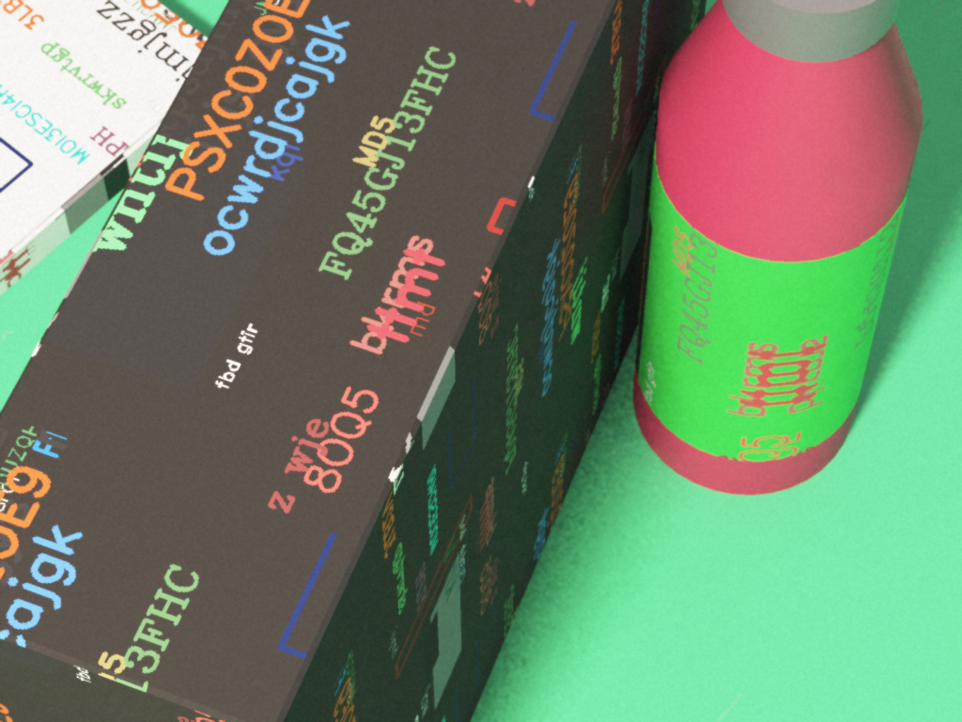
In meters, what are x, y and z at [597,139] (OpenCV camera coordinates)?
(0.020, -0.038, 0.454)

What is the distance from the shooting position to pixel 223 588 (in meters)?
0.376

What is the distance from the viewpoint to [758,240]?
0.471m

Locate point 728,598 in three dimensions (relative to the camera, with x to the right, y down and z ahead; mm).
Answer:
(50, 48, 541)

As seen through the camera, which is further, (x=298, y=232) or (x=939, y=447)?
(x=939, y=447)

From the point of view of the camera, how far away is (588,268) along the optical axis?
0.488 metres

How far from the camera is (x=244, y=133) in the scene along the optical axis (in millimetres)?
416

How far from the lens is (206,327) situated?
398 millimetres

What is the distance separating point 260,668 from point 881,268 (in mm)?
175

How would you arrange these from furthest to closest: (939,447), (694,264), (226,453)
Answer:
(939,447), (694,264), (226,453)

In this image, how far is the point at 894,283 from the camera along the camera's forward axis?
580mm

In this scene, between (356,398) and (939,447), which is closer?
(356,398)

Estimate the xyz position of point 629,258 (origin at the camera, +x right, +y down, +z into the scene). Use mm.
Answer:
(30, -20, 532)

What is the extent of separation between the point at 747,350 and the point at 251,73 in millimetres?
127

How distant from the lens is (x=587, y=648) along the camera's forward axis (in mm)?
536

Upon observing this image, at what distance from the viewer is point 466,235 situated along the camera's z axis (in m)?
0.406

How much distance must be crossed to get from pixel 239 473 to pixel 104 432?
0.021 meters

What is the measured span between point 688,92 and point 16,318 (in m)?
0.181

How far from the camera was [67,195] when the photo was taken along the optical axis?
579mm

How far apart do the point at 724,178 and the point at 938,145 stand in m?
0.149

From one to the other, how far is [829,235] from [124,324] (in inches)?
5.38

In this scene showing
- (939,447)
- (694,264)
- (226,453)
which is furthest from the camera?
(939,447)
